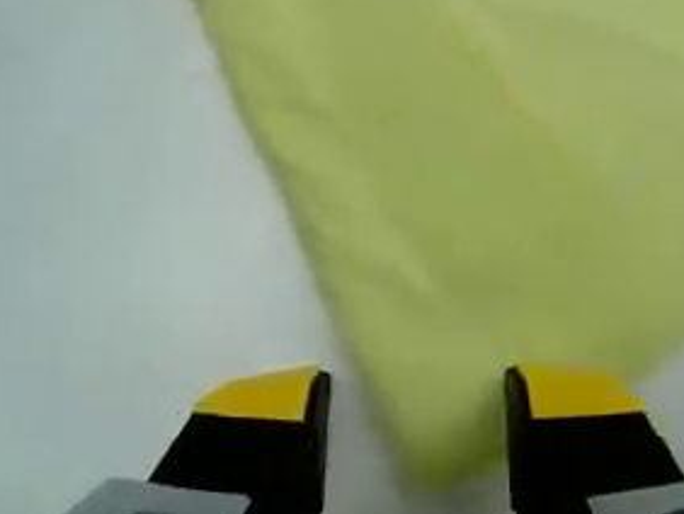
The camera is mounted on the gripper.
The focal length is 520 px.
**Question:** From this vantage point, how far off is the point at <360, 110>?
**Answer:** 15 centimetres

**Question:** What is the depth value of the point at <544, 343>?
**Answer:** 13 centimetres

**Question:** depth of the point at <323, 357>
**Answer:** 14 centimetres

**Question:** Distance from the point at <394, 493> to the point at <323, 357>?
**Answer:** 4 centimetres

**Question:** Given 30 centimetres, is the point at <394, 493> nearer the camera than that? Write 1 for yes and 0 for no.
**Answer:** 1

